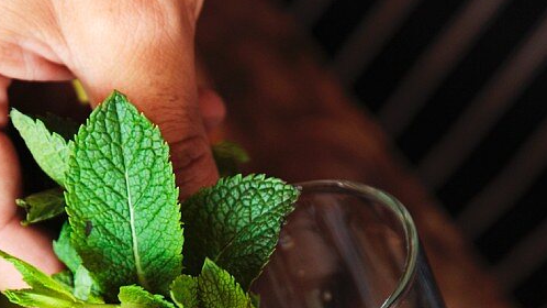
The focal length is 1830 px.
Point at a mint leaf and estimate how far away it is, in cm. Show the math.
Location: (123, 199)
Endpoints: (109, 97), (137, 284)
Size in the image = √((137 - 109)² + (284 - 97)²) = 189 px
Real size ≈ 3.9 cm
Depth = focal length × real size / size in the image = 1830 × 3.9 / 189 = 37.8 cm
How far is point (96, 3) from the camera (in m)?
0.423
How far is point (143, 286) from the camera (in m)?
0.388
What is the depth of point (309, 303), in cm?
45.6
